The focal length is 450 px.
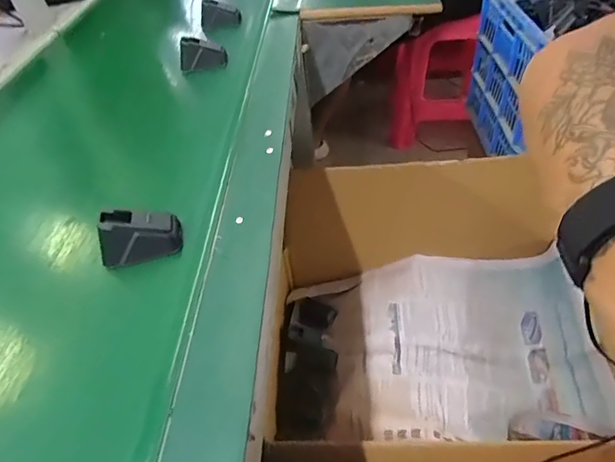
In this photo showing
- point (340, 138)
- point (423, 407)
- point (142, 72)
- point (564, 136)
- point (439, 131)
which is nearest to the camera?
point (564, 136)

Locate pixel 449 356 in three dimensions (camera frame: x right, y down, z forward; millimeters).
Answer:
(232, 204, 727)

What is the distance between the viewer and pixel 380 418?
2.202 feet

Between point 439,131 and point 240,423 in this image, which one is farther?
point 439,131

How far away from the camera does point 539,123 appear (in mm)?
250

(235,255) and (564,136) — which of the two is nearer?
(564,136)

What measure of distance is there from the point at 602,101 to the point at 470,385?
586 mm

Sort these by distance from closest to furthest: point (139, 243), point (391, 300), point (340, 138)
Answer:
1. point (139, 243)
2. point (391, 300)
3. point (340, 138)

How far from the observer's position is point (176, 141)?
1192 millimetres

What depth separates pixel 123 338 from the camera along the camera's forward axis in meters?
1.18

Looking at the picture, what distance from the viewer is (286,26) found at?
2.407 ft

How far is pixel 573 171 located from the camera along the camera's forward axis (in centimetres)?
21.1

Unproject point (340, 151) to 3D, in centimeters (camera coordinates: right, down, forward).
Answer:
(12.9, -30.6, 172.6)

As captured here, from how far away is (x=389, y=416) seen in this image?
0.67 metres

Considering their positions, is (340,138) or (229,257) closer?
(229,257)

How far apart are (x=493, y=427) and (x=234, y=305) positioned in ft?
1.66

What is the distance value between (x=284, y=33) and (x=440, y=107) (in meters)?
0.94

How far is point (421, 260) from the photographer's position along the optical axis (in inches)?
32.32

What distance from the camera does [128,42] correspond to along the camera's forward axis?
3.596 feet

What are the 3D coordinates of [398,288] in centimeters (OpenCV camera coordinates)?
(16.2, 10.2, 79.2)

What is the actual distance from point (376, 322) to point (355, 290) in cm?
8.2

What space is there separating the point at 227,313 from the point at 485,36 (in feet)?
2.88

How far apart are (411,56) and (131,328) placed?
1.19m
